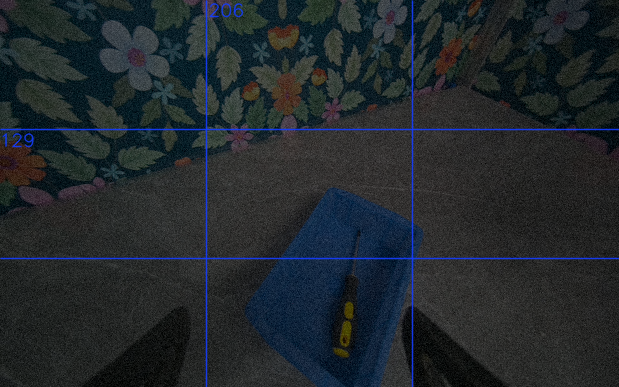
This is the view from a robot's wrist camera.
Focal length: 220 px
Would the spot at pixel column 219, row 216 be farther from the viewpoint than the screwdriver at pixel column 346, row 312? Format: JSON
{"result": true}
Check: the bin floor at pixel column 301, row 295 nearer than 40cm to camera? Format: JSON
{"result": true}
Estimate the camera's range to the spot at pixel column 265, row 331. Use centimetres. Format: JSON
{"result_cm": 20.5}
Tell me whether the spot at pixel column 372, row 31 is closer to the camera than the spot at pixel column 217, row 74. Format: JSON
{"result": false}
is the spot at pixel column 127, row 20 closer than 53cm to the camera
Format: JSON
{"result": true}
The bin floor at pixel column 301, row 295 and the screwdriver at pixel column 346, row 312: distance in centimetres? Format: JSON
{"result_cm": 6.2}
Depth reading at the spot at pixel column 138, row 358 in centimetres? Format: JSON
{"result_cm": 6.6}
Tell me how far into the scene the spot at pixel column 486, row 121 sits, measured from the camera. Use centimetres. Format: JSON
{"result_cm": 52.8}
